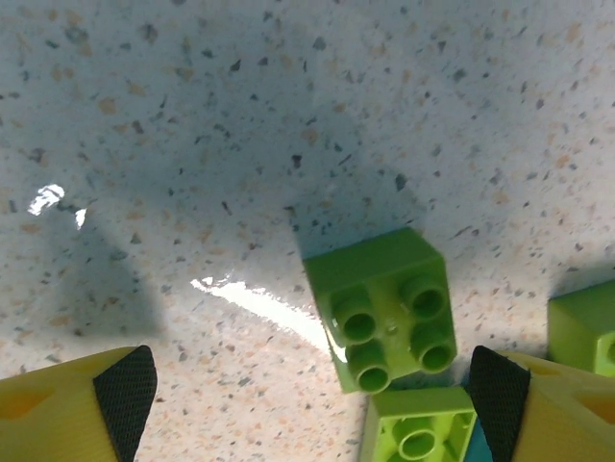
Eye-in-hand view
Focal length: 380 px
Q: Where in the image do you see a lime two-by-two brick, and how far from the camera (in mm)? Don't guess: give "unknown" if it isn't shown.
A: (384, 298), 88 mm
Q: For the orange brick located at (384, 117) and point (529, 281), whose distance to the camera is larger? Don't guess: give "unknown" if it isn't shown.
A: unknown
